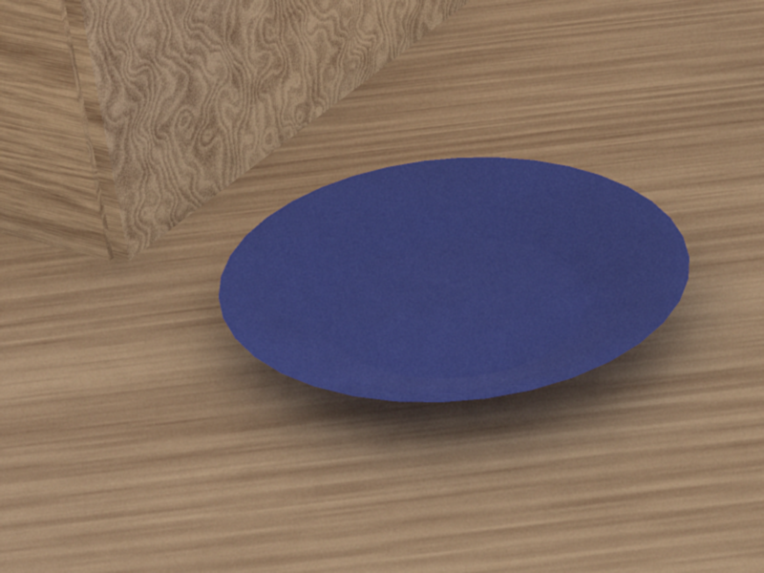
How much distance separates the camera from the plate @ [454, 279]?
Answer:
about 32.0 inches
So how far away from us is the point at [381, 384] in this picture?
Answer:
about 28.9 inches
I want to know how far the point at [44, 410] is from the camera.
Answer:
about 30.0 inches
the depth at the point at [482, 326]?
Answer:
about 30.6 inches
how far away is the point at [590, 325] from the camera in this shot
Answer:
about 30.2 inches
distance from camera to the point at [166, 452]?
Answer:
about 28.7 inches
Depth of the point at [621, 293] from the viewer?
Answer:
about 30.6 inches
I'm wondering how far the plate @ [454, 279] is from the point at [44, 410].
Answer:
about 7.3 inches
